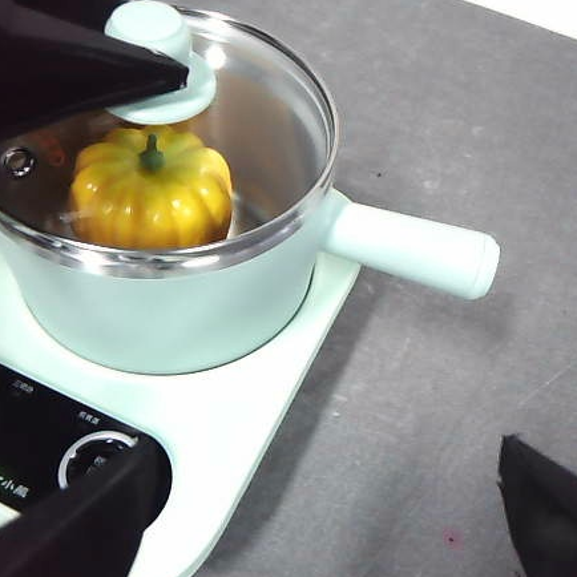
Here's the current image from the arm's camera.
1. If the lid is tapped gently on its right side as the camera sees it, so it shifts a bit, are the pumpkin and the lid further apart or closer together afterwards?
closer together
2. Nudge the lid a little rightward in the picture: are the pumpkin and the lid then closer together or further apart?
further apart
